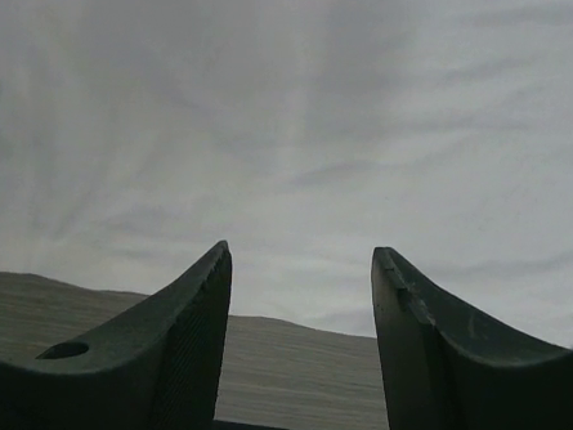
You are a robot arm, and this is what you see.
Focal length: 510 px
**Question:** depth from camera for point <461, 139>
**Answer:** 8.2in.

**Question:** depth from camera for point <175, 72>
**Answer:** 7.6in.

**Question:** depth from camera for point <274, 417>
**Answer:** 11.1in.

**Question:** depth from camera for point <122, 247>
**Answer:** 9.0in.

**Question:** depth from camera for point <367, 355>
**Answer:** 10.3in.

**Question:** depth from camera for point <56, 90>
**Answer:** 7.7in.

